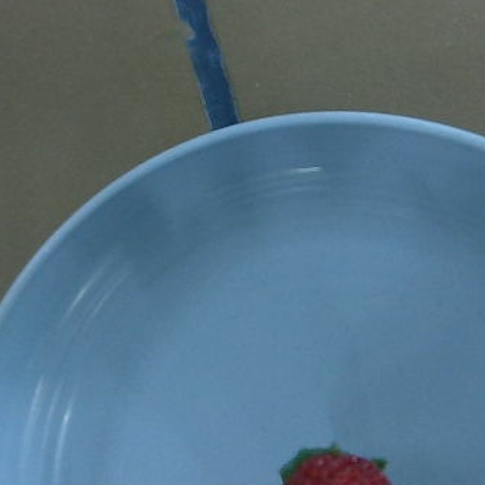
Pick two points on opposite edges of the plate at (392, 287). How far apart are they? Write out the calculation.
Physical size: about 8.4 cm
Edges: (338, 112), (338, 441)
Apparent size = 441 - 112 = 329 px
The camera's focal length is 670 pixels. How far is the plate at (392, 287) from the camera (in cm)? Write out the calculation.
Depth = focal length * physical size / apparent size = 670 * 8.4 / 329 = 17.1 cm
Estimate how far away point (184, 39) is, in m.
0.204
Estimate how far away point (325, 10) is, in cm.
19.5
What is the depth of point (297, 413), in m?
0.175
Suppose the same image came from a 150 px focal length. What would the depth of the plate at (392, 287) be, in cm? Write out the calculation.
Depth = focal length * physical size / apparent size = 150 * 8.4 / 329 = 3.8 cm
